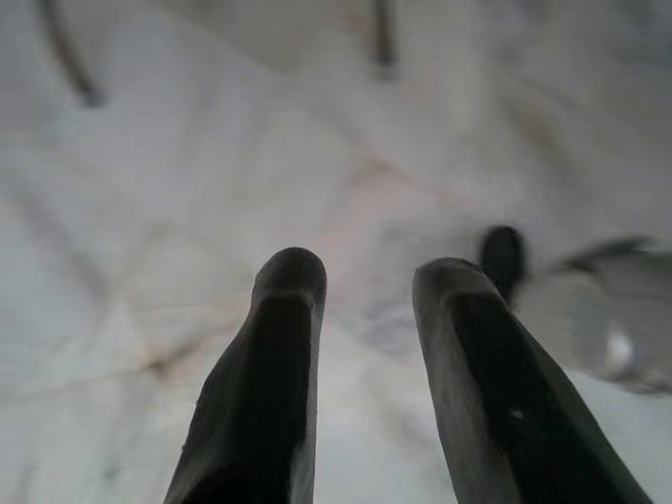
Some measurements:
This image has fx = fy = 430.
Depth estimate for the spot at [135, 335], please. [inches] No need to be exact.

~27 in

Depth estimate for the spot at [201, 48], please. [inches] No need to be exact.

~29 in

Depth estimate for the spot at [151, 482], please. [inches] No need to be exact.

~27 in

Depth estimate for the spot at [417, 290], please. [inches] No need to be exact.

~4 in

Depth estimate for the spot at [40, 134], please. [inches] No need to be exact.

~29 in

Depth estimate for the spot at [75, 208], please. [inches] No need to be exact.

~28 in

